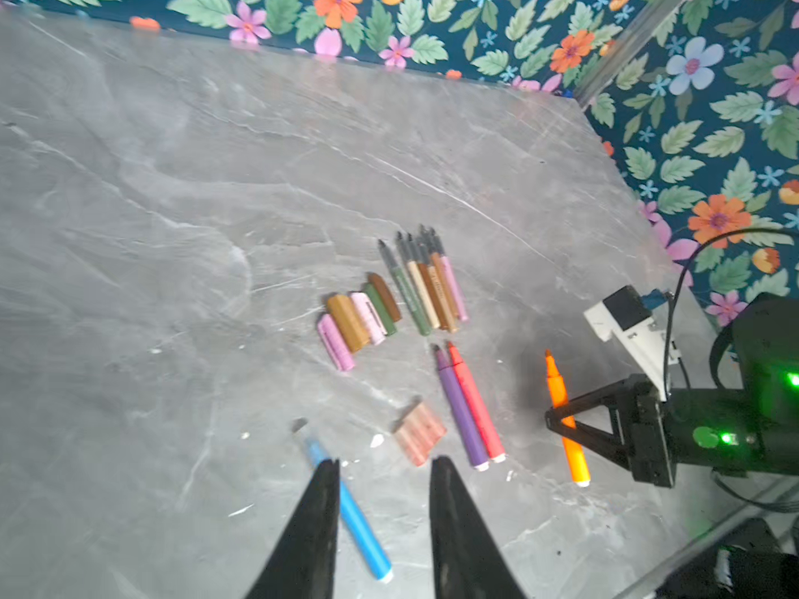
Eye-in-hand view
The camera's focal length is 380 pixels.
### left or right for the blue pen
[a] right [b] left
b

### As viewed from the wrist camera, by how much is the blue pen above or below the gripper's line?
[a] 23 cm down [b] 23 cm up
a

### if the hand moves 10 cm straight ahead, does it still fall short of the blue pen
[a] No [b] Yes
b

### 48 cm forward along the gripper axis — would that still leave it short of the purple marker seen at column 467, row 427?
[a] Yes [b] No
b

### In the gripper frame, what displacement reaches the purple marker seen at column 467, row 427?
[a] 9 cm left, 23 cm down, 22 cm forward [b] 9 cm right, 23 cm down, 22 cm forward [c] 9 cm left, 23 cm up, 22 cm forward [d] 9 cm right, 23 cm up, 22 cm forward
b

